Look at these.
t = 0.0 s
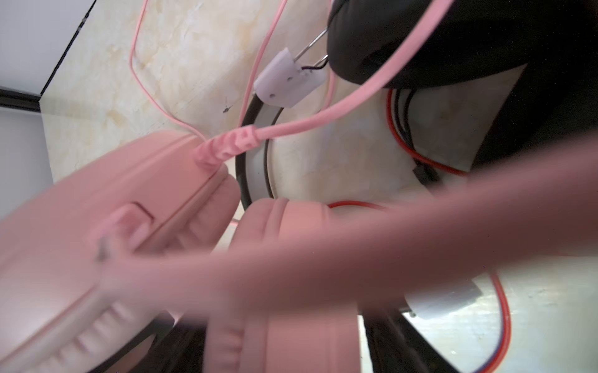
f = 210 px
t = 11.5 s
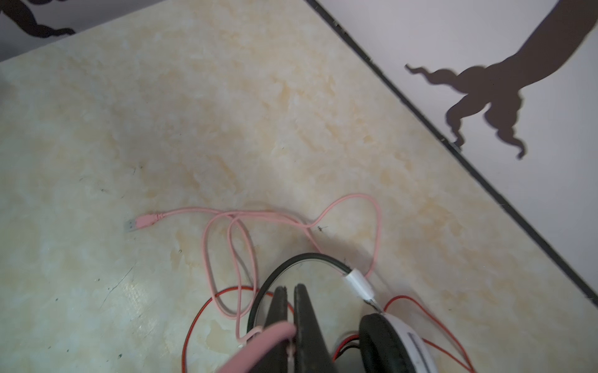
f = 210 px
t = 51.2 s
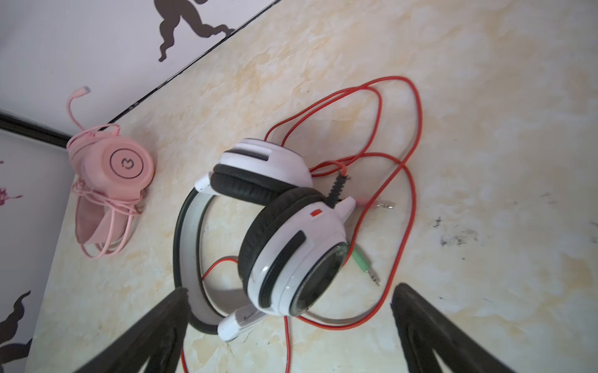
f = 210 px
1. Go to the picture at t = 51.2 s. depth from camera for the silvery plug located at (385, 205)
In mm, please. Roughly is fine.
Depth: 205 mm.
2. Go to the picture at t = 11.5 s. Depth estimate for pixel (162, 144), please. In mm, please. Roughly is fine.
That's 343 mm.
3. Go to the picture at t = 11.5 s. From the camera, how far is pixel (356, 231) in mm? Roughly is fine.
Maybe 336 mm.
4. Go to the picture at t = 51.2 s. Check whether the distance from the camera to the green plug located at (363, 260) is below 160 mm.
No.
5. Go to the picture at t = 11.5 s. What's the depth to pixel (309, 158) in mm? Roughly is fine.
That's 366 mm.
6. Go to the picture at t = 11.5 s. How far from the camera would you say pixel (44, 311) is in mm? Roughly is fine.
Roughly 261 mm.
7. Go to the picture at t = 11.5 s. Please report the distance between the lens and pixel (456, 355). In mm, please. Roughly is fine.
It's roughly 298 mm from the lens.
